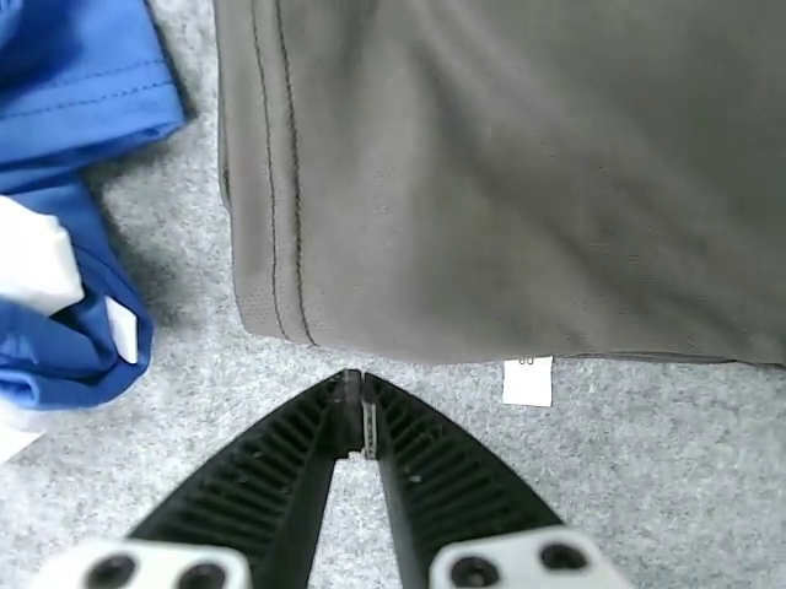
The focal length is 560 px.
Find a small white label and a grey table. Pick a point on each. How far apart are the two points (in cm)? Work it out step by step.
Small white label: pixel (528, 381), depth ≈ 18.2 cm
Grey table: pixel (689, 492), depth ≈ 19.5 cm
Offset in the image plane ≈ 7.2 cm
Depth offset = 19.5 - 18.2 = 1.3 cm
Distance = √(offset in the image plane² + depth offset²) = √(7.2² + 1.3²) = 7.3 cm
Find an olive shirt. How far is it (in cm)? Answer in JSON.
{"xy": [516, 171], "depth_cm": 16.1}
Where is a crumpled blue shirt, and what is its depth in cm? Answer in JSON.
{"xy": [74, 86], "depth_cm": 14.4}
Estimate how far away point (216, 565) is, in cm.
7.2
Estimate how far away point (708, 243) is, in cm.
16.6
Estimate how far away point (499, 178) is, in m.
0.161
